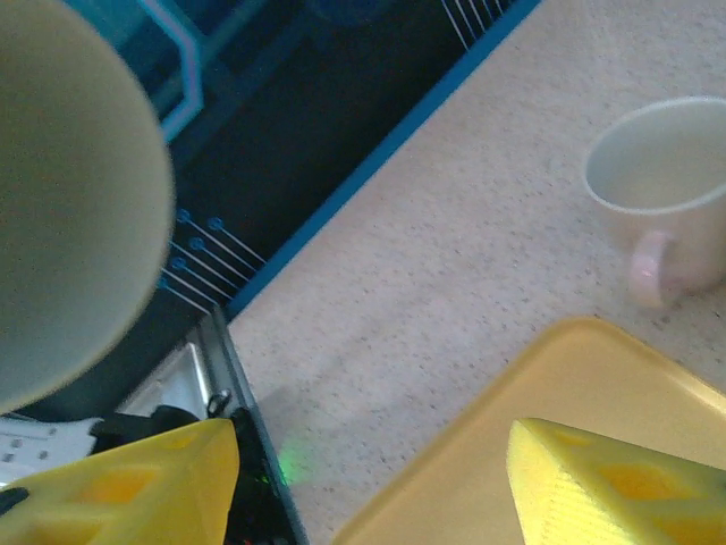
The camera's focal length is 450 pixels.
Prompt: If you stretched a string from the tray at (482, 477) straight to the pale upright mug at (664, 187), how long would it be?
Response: Roughly 8.4 in.

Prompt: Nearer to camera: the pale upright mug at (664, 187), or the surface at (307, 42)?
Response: The pale upright mug at (664, 187).

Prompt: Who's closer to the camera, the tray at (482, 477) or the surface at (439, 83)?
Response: The tray at (482, 477).

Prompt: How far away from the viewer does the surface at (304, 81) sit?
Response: Roughly 22.1 in.

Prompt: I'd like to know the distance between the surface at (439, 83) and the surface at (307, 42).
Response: Roughly 8.0 in.

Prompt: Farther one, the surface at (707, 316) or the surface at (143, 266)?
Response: The surface at (707, 316).

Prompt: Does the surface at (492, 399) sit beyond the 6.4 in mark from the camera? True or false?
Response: True.

